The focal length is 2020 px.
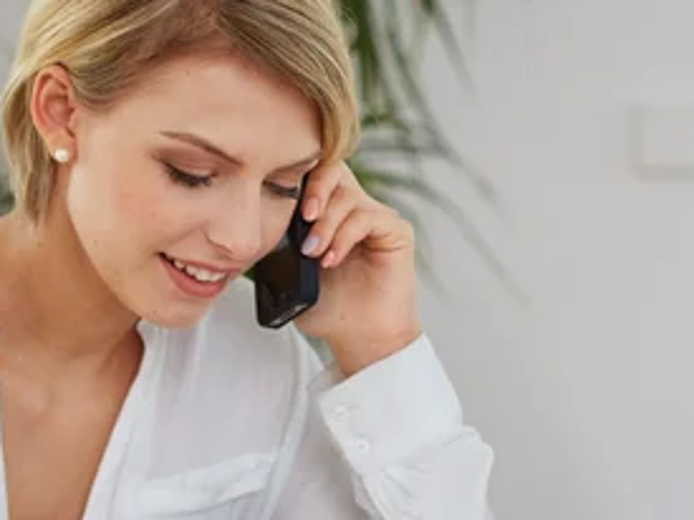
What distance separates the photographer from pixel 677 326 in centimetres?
296

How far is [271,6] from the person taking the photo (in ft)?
4.89

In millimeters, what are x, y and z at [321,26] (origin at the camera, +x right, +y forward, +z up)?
(-19, 1512, 175)

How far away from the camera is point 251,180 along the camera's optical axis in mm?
1485

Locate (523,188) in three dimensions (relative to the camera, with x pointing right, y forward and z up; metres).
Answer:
(0.26, 3.01, 0.11)

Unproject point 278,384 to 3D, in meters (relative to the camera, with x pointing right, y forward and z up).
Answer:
(-0.06, 1.72, -0.11)

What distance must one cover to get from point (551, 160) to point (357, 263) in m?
1.34

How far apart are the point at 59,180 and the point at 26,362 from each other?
0.15 metres

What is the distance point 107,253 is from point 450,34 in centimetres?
131

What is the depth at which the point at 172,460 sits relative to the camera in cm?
163

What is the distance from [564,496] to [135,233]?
65.3 inches

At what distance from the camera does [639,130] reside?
9.65 feet

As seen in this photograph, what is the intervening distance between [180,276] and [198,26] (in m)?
0.19

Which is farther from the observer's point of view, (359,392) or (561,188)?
(561,188)

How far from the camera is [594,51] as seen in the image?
116 inches

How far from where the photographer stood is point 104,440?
1631 millimetres

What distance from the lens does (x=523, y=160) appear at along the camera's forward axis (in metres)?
3.00

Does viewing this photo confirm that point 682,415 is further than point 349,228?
Yes

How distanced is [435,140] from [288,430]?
4.29 feet

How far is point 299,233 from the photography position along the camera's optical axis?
1645 mm

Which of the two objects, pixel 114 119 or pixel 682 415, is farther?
pixel 682 415
